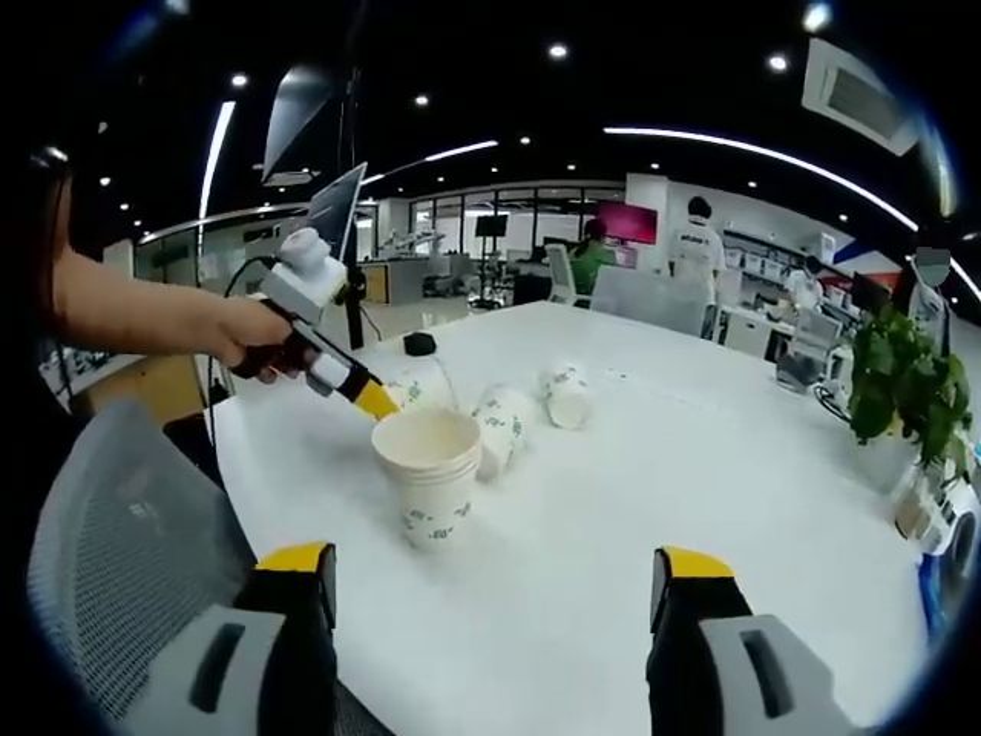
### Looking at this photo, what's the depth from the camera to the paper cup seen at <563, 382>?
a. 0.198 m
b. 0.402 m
b

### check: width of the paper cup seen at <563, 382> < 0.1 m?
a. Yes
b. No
a

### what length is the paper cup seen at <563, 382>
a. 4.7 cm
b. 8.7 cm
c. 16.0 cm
b

